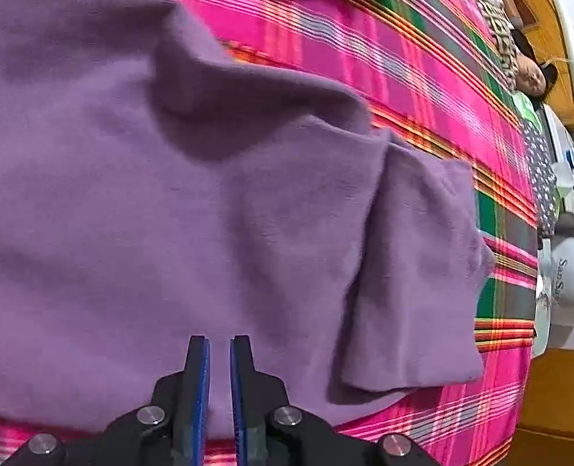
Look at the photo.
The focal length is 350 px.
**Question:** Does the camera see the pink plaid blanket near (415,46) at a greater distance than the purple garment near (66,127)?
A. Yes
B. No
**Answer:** A.

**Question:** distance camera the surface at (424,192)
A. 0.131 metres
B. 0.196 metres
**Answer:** B.

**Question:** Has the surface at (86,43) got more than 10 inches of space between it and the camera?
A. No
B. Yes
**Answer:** A.

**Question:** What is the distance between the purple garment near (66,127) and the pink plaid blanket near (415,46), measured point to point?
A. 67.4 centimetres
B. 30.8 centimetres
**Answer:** B.

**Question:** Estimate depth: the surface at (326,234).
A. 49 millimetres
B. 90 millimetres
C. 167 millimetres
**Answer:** C.

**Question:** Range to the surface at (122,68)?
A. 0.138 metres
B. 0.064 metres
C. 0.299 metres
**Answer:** A.

